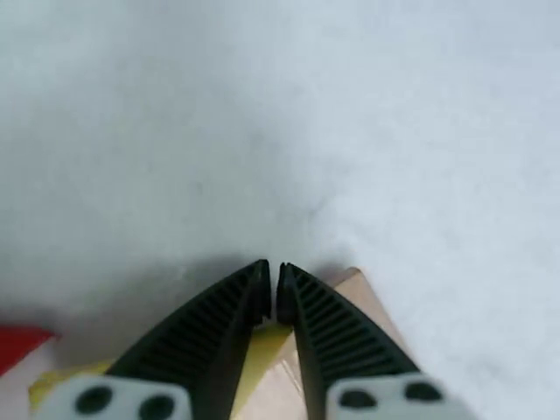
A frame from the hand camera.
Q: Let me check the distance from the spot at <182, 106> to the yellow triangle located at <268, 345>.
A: Straight line: 7.5 centimeters.
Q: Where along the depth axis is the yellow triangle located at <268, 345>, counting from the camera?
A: I'd say 11.9 centimeters.
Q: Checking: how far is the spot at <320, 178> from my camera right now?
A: That's 12.5 centimeters.
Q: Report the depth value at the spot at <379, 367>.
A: The spot at <379, 367> sits about 8.4 centimeters away.
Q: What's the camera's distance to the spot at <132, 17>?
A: Somewhere near 11.3 centimeters.
